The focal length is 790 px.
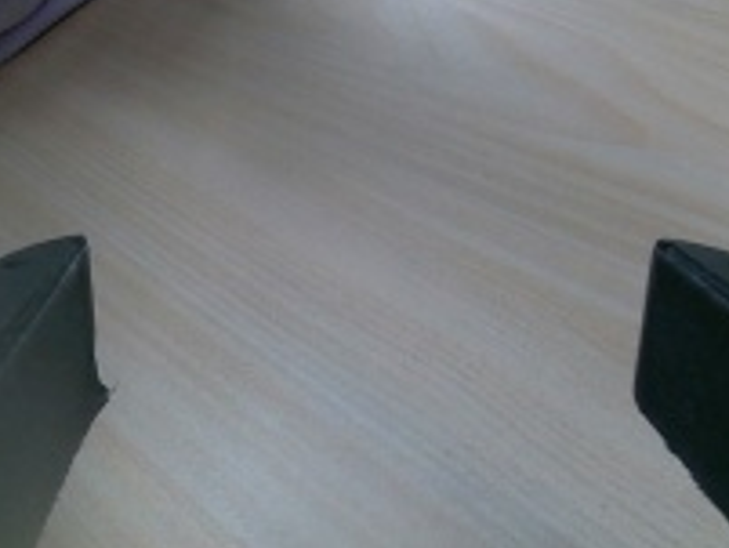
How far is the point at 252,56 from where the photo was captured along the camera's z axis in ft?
0.754

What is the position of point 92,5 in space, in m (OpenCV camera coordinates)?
(-0.091, -0.090, 0.253)

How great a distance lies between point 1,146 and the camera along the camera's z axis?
0.217 m

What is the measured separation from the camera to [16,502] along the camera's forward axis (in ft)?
0.240

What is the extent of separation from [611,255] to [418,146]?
0.180 feet

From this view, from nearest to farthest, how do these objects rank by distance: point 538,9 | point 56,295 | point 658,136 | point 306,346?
point 56,295 → point 306,346 → point 658,136 → point 538,9

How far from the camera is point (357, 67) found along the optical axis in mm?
223

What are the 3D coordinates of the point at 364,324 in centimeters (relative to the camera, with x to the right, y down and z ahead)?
(0.0, 1.1, 17.5)

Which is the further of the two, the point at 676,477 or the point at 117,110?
the point at 117,110

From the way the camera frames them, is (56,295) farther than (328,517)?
No

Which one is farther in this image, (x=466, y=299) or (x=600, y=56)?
(x=600, y=56)

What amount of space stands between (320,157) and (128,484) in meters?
0.094

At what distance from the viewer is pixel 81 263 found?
93mm

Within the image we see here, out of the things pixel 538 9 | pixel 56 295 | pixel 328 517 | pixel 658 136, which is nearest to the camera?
pixel 56 295

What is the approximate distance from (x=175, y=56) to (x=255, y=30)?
1.01 inches

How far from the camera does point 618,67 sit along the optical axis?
213mm

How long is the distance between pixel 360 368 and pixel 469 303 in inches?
1.11

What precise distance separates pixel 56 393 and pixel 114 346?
9.4 centimetres

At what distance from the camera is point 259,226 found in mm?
192

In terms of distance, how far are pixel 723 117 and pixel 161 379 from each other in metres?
0.149

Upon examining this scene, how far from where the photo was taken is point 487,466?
0.507 feet

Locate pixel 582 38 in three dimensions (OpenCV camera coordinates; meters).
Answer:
(0.060, -0.066, 0.222)

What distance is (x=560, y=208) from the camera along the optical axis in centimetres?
18.8
